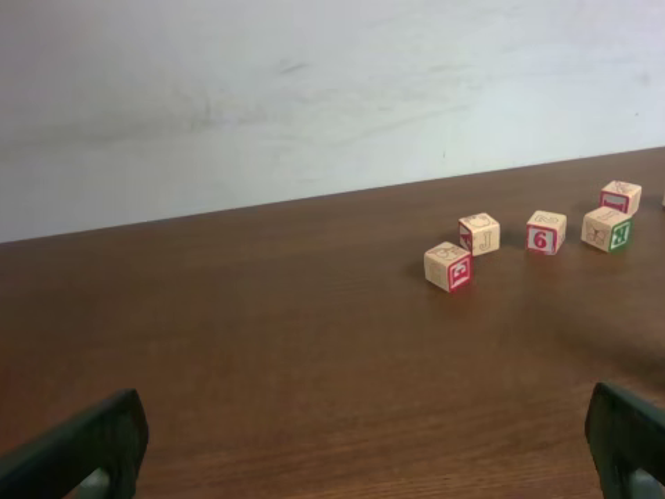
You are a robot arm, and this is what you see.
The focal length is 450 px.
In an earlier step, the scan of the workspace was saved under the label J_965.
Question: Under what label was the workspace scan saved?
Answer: The label J_965

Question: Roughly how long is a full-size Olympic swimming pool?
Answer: An Olympic swimming pool is 50 metres long.

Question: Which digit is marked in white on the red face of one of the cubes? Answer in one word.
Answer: Six

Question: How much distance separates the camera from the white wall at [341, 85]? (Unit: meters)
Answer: 0.561

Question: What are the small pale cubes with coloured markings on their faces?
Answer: They are wooden toy alphabet blocks.

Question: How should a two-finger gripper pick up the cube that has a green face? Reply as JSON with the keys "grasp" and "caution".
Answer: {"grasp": "close the fingers on two opposite flat sides", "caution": "avoid bumping the neighbouring cubes"}

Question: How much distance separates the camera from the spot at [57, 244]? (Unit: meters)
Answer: 0.632

